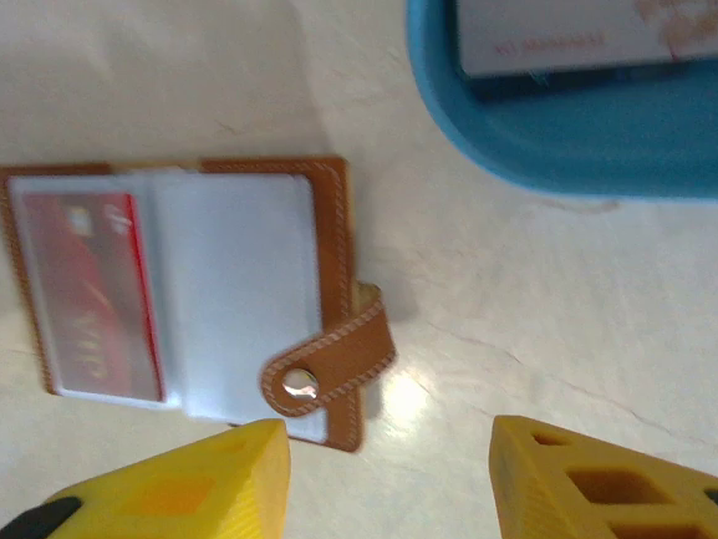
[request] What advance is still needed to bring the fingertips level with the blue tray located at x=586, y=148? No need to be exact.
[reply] approximately 7cm
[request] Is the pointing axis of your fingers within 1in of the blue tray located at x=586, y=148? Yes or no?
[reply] no
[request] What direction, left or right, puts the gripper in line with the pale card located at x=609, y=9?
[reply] right
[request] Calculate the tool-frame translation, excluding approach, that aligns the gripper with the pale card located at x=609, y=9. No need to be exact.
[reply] 5cm to the right; 8cm up
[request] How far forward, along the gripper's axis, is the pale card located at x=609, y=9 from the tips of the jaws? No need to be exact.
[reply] approximately 6cm
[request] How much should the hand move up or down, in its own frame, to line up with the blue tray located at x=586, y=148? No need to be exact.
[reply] 4cm up
